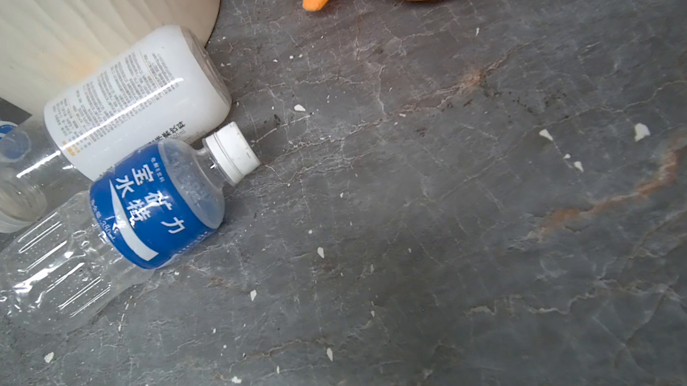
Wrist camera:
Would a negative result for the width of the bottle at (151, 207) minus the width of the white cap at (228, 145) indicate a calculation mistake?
yes
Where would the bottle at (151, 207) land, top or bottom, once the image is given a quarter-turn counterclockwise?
bottom
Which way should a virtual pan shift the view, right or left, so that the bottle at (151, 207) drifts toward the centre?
left
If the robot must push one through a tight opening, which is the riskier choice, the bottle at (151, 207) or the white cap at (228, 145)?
the bottle
